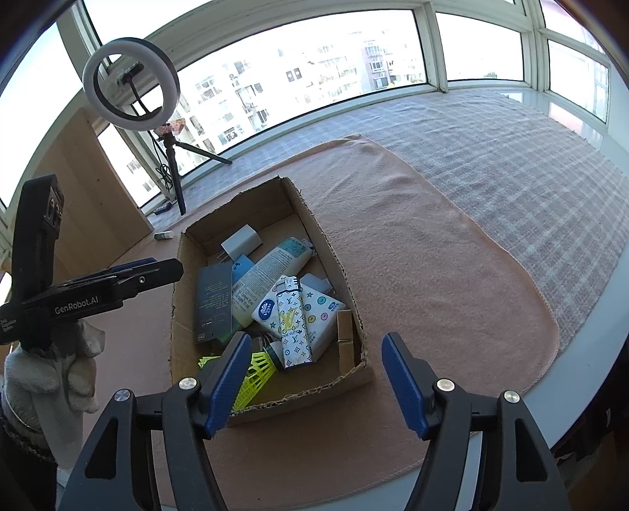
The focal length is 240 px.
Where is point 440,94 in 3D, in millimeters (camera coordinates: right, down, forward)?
(393, -562, 533)

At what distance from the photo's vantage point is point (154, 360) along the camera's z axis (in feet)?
0.90

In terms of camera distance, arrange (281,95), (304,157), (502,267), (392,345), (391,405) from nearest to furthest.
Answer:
(392,345) → (391,405) → (502,267) → (304,157) → (281,95)

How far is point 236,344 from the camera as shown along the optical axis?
0.322 feet

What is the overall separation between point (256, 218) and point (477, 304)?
29.7 cm

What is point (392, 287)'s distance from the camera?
235 mm

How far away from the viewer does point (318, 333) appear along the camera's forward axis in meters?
0.19

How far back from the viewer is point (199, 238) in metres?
0.32

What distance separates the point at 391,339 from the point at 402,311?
127 mm

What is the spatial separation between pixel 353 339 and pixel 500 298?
155 millimetres

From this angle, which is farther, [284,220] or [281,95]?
[281,95]

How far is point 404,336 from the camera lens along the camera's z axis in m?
0.20

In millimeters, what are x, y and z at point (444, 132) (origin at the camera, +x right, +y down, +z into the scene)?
(265, -289, 387)

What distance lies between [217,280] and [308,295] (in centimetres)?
11.8

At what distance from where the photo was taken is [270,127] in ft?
1.93

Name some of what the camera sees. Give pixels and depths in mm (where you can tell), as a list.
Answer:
- patterned lighter (293, 326): 189 mm
- grey checked cloth (491, 165): 296 mm
- wooden clothes peg (346, 338): 185 mm
- ring light (132, 81)
- open cardboard box (334, 252)
- white tissue pack (319, 311): 202 mm

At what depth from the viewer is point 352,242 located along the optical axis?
285 mm

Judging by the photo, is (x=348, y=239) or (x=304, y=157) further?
(x=304, y=157)
